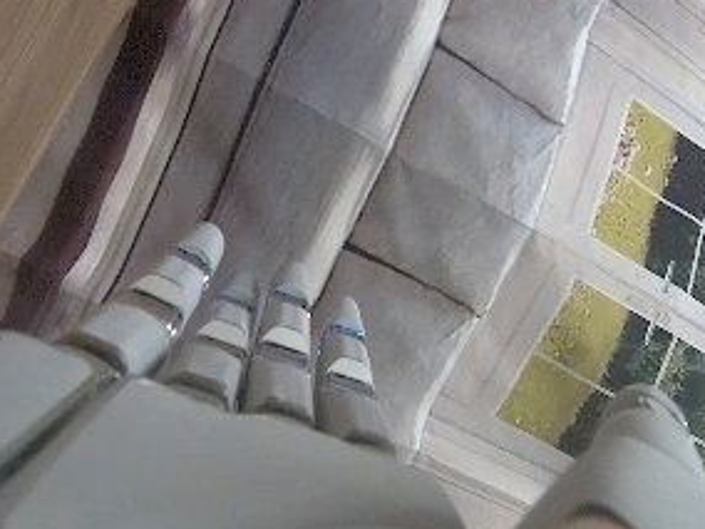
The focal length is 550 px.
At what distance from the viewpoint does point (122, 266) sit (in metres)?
0.510

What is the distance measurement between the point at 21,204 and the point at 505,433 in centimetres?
50.7

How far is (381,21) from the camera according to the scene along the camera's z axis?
1.710ft

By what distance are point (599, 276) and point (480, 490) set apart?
9.76 inches

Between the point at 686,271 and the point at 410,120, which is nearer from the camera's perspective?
the point at 410,120

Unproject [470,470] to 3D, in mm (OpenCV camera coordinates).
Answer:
(130, 208, 587)

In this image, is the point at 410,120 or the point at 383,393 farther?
the point at 383,393

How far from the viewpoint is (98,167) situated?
502 millimetres

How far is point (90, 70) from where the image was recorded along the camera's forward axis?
0.485 m

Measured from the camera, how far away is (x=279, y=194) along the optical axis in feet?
1.728

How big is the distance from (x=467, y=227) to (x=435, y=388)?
162 millimetres

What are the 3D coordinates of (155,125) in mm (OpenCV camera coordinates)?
(-175, -114, 510)

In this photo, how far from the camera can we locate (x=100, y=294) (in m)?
0.503

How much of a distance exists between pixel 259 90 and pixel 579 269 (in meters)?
0.351

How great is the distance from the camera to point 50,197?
49.2 cm

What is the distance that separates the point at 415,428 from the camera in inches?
22.64

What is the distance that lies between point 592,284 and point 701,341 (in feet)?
0.498

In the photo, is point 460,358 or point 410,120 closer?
point 410,120

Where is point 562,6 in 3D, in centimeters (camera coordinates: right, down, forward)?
(22.2, -25.0, 58.1)

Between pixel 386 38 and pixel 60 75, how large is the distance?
273 millimetres

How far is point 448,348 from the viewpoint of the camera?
56.9 cm
